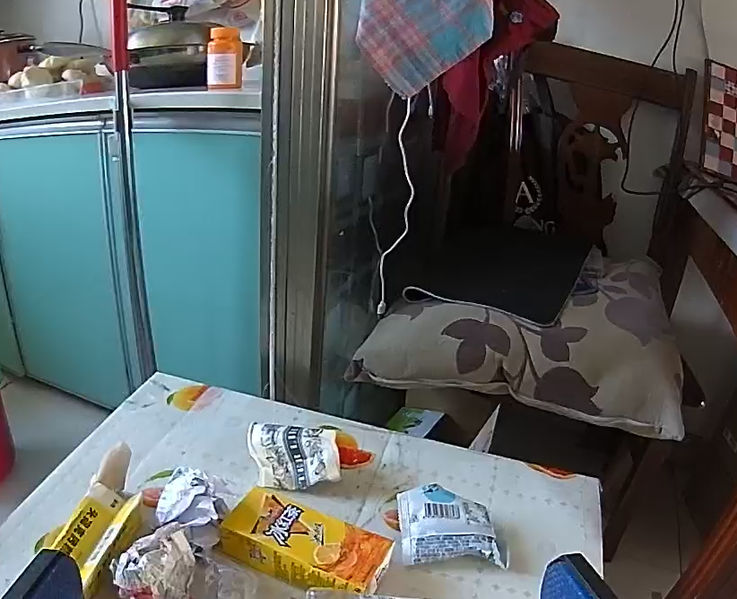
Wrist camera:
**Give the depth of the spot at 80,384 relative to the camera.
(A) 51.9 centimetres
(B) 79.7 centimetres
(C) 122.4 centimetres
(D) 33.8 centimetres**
(C)

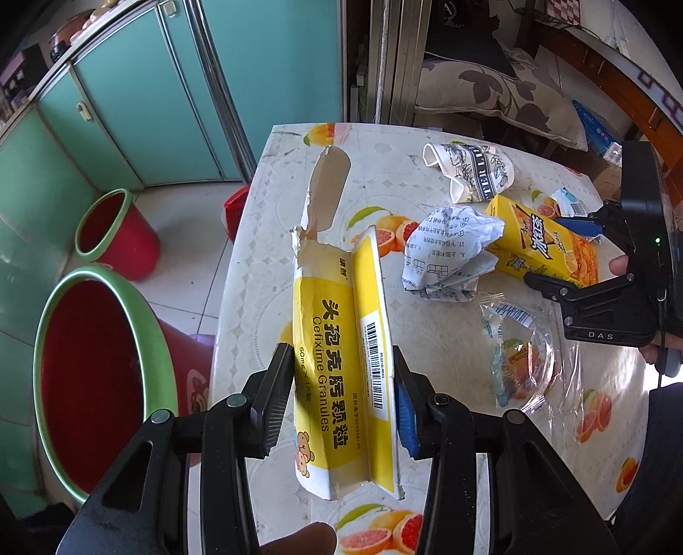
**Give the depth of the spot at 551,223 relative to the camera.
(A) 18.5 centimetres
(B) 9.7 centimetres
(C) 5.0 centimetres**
(A)

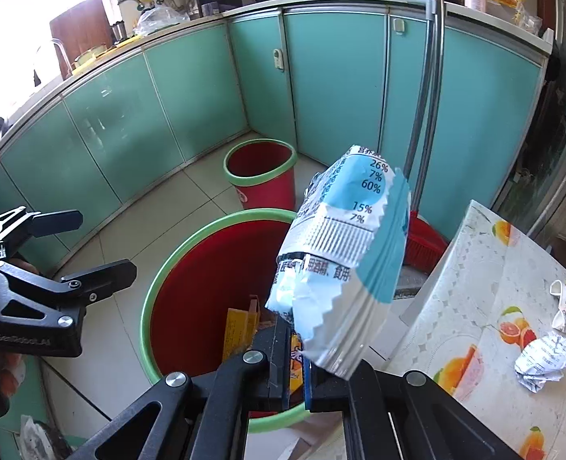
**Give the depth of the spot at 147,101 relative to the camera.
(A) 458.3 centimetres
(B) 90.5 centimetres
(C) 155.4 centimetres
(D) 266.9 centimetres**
(B)

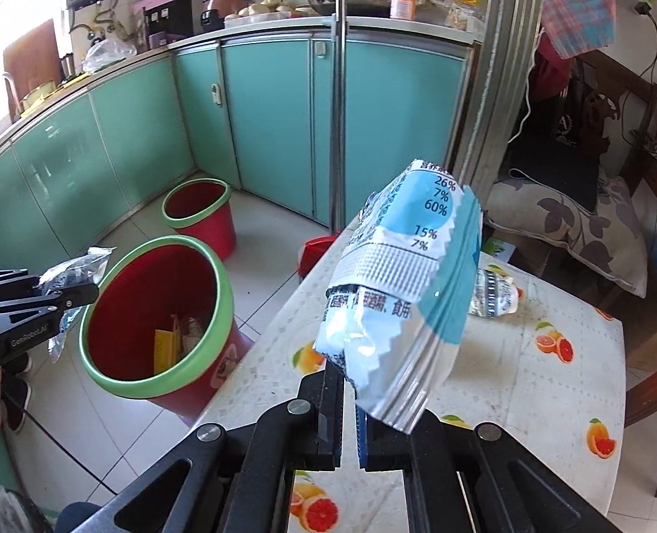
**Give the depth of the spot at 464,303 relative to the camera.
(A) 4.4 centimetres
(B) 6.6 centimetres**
(B)

